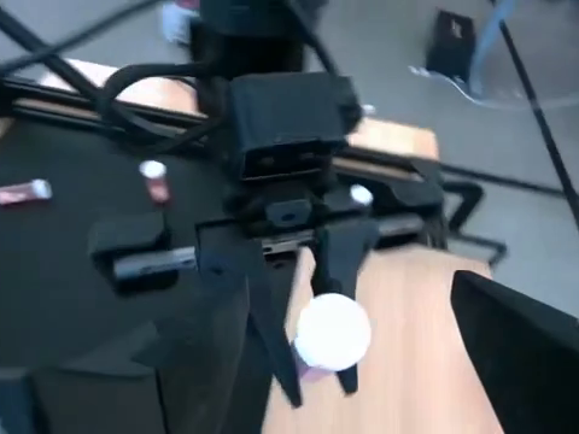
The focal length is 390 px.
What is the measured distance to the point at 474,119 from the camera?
228.6 cm

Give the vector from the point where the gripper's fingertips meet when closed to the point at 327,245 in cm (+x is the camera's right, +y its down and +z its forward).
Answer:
(0.3, -0.5, 8.8)

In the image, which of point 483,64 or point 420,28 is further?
point 420,28

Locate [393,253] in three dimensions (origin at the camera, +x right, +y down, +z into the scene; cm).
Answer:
(10.7, 3.8, 39.4)

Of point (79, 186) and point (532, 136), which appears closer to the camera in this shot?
point (79, 186)

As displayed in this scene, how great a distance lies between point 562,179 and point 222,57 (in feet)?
7.831

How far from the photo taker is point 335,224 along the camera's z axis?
0.199 metres

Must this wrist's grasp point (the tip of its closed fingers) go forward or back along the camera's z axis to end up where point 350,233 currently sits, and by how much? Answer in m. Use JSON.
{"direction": "forward", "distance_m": 0.089}

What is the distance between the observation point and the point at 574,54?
2.979 metres

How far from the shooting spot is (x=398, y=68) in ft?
8.355

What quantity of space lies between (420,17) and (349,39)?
808 millimetres

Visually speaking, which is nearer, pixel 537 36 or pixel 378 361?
pixel 378 361

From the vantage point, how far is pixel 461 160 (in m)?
2.038

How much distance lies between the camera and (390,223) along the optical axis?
22.8 centimetres

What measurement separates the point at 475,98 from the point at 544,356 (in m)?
2.741

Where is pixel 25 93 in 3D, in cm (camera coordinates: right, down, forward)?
(-44.2, -20.8, 67.6)

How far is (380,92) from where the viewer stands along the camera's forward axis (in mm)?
2344

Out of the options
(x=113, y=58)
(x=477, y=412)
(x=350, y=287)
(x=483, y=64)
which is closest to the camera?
(x=350, y=287)

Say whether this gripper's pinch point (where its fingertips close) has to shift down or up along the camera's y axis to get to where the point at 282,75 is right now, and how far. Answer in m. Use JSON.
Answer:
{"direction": "up", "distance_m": 0.080}

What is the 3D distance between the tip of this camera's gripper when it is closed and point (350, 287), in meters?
0.087

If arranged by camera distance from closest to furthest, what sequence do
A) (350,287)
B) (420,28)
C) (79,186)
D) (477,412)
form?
(350,287), (477,412), (79,186), (420,28)

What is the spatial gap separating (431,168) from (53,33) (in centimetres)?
247.2

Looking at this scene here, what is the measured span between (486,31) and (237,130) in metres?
2.781

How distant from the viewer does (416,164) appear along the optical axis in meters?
0.668

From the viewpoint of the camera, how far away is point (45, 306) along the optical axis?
0.479 meters

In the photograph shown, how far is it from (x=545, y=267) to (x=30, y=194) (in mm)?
1874

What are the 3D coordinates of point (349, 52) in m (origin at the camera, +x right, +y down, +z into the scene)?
(0.403, -1.105, 2.597)
